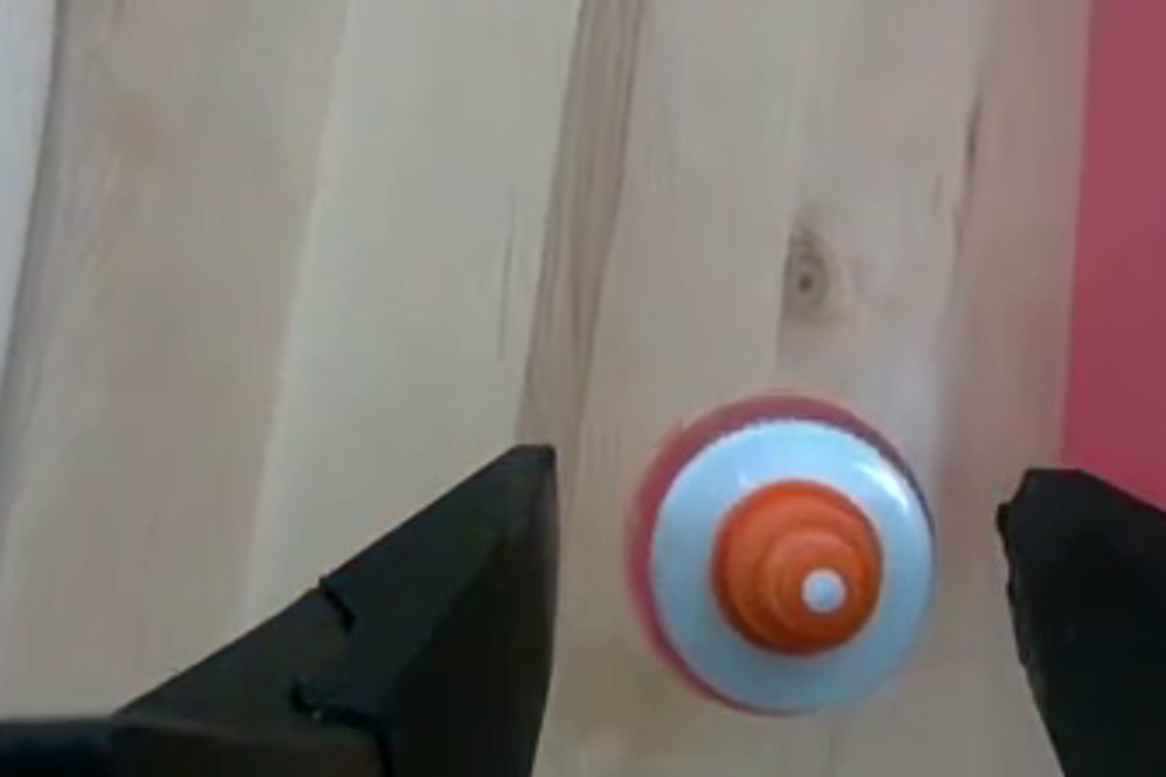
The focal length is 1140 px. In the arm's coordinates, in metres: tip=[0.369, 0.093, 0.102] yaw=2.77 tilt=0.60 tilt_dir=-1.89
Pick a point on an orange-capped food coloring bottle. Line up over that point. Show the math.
Orange-capped food coloring bottle: at (786, 554)
Where the gripper would land: (795, 503)
Error right in the image ≈ -0.001 m
Error up in the image ≈ -0.005 m
Image right, in the arm's axes = (cos(yaw), sin(yaw)) = (cos(2.77), sin(2.77)) = (-0.932, 0.363)
Image up, in the arm's axes = (-sin(yaw), cos(yaw)) = (-0.363, -0.932)
Move = error right × image right + error up × image up = -0.001 × (-0.932, 0.363) + (-0.005) × (-0.363, -0.932) = (0.003, 0.004) m
Target = tip + move = (0.369, 0.093) + (0.003, 0.004) = (0.372, 0.097) m
Length of the move = √(0.003² + 0.004²) = 0.005 m
Lined up already (within 0.02 m)? 0.005 < 0.02, so yes
